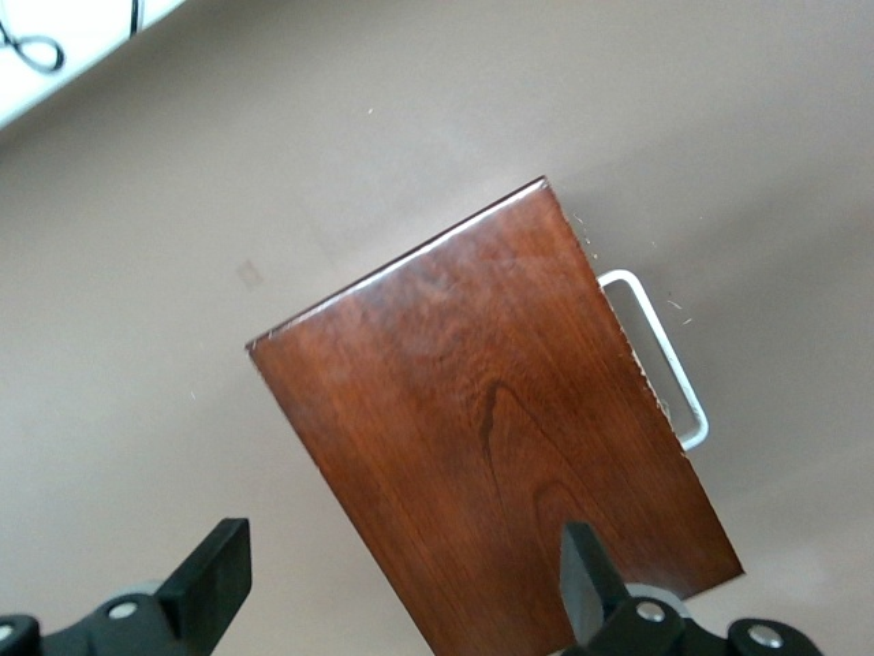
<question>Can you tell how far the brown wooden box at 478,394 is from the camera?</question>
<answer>15.5 inches</answer>
